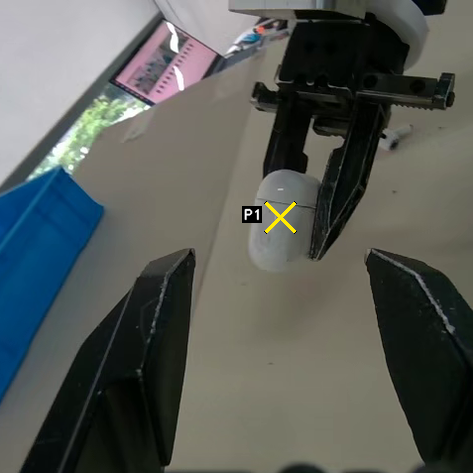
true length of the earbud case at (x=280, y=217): 5.0 centimetres
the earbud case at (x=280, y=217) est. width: 3.0 centimetres
